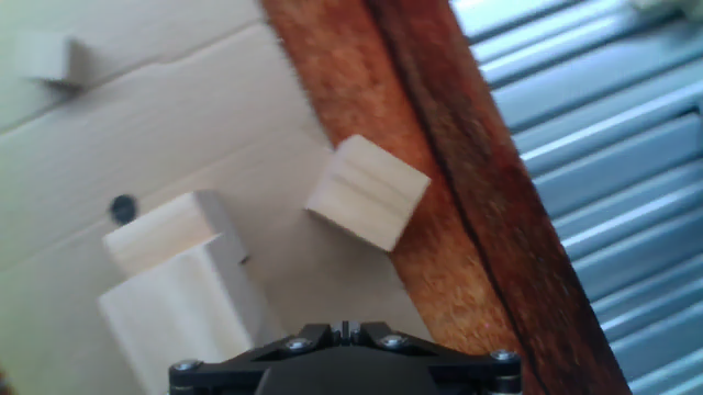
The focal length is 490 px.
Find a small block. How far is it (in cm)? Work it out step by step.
Pixel: (369, 191)
Edge pixels: (348, 229), (390, 153)
Apparent size = √((390 − 348)² + (229 − 153)²) = 87 px
True size ≈ 5.8 cm
Distance = focal length × true size ÷ apparent size = 490 × 5.8 ÷ 87 = 32.7 cm
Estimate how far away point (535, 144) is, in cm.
40.4
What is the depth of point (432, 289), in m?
0.401
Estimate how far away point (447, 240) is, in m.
0.401
